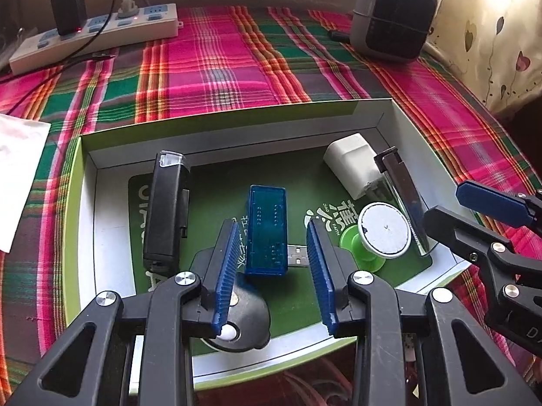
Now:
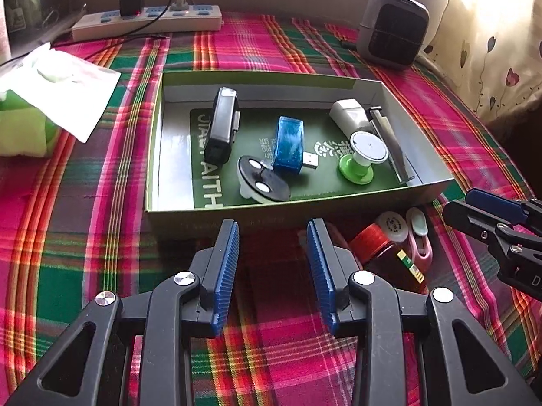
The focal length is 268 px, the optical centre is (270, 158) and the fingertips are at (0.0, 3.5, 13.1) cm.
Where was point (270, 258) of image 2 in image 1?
[249, 403]
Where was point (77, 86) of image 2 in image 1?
[0, 157]
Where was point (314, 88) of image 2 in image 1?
[300, 121]
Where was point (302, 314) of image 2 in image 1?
out of view
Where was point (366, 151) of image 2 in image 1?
[381, 241]
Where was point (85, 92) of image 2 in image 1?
[7, 166]
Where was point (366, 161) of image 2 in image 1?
[381, 256]
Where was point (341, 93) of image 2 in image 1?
[338, 122]
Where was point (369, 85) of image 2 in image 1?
[376, 104]
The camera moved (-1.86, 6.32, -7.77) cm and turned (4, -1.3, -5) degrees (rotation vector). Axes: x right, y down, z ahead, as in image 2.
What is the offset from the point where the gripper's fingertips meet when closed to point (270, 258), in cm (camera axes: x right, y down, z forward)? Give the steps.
In image 1: (249, 403)
Lens distortion: too large to triangulate
Estimated depth ≈ 16.3 cm
Right of the camera ≈ 0.0 cm
Down from the camera ≈ 6.4 cm
Offset = (right, down, depth) − fingertips = (0.0, 6.4, 16.3) − (0.0, 3.5, 13.1) = (0.0, 2.9, 3.2) cm
Would the fingertips close on that exact spot? no
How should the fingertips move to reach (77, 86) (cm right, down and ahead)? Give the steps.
In image 1: (0, 157)
Lens distortion: too large to triangulate
Estimated depth ≈ 21.6 cm
Right of the camera ≈ -19.8 cm
Down from the camera ≈ -7.4 cm
Offset = (right, down, depth) − fingertips = (-19.8, -7.4, 21.6) − (0.0, 3.5, 13.1) = (-19.8, -10.9, 8.5) cm
Would the fingertips close on that exact spot? no
